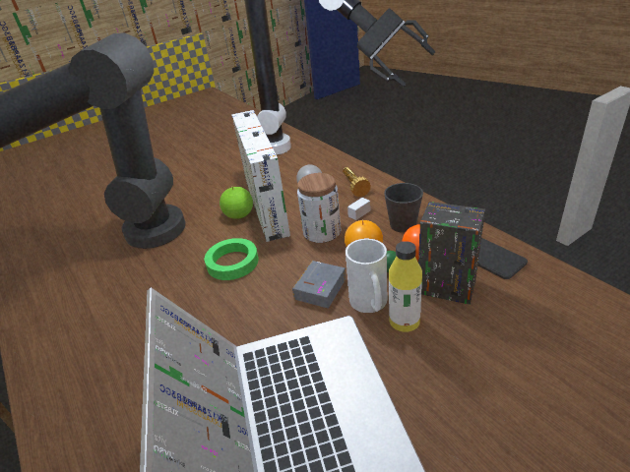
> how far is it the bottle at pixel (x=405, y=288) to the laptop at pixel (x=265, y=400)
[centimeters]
26.9
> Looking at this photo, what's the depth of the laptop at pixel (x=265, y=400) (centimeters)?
67.9
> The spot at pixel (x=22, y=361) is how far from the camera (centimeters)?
80.8
